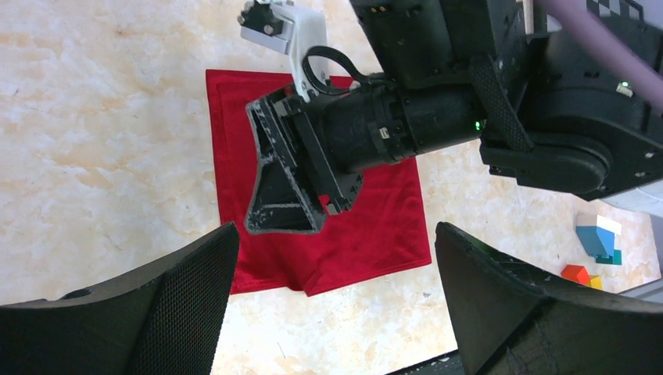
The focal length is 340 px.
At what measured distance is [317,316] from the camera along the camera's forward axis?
1.214 ft

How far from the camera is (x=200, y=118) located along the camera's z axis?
344mm

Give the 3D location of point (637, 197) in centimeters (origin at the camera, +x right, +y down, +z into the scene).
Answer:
(15.1, 0.5, 16.7)

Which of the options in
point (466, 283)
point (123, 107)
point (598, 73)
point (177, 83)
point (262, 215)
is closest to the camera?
point (466, 283)

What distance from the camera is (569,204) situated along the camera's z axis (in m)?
0.562

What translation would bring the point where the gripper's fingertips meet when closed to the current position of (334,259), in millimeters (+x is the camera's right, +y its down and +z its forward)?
(-3, 63, 235)

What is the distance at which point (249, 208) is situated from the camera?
0.273 m

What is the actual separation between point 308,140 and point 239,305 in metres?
0.207

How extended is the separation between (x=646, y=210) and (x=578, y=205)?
467 mm

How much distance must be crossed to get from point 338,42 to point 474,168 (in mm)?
257

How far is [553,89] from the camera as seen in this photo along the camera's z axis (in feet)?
0.522

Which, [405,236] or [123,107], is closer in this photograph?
[123,107]

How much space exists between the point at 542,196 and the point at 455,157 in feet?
0.607

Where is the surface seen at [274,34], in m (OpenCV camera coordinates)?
(-0.041, -0.100, 0.220)

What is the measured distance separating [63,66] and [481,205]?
0.506 metres

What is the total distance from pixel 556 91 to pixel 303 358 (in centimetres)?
33.4

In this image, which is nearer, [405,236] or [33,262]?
[33,262]

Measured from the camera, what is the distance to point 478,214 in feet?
1.569

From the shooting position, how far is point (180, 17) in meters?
0.347

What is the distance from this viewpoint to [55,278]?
28.3 cm

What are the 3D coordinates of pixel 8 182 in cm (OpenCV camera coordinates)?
(-27.4, -0.4, 27.8)

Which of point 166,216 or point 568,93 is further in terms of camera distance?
point 166,216

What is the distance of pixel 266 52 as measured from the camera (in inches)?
14.95

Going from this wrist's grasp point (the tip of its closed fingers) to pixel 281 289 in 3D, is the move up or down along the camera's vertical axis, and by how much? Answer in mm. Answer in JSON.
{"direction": "down", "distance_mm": 89}

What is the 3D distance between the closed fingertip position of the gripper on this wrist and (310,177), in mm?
95

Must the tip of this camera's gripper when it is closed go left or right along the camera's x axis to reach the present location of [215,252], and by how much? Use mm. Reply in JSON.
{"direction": "left", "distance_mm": 43}

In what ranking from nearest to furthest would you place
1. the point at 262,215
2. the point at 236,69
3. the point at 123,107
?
the point at 262,215 → the point at 123,107 → the point at 236,69
